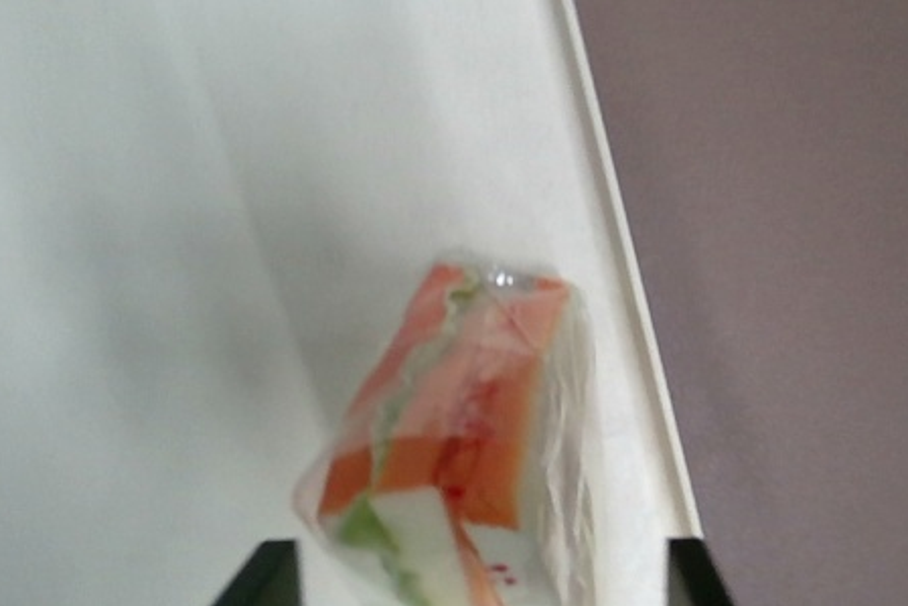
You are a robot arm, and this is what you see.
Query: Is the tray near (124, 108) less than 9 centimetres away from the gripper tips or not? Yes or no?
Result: no
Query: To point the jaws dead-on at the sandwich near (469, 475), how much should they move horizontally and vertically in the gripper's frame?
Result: left 0.3 centimetres, then up 2.0 centimetres
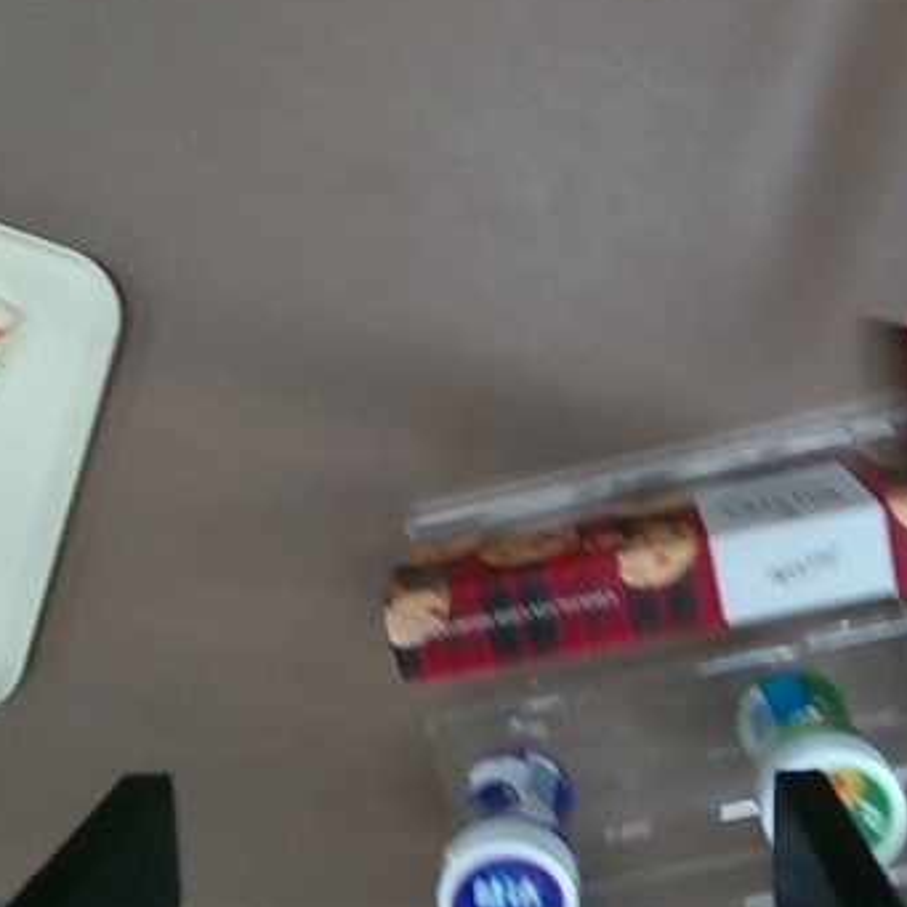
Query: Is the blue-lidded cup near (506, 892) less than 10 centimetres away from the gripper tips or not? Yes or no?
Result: no
